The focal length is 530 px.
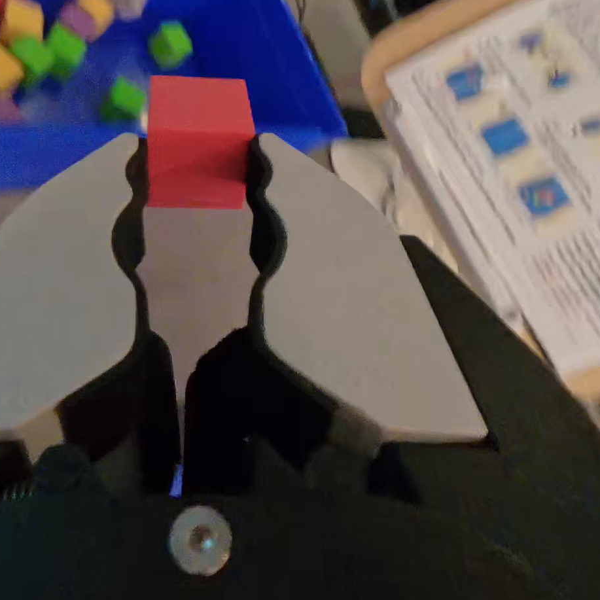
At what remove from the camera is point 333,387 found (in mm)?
75

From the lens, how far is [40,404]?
0.065m

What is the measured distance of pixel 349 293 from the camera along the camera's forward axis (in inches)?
3.45

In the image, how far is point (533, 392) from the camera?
0.262ft

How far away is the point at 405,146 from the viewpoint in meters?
0.459
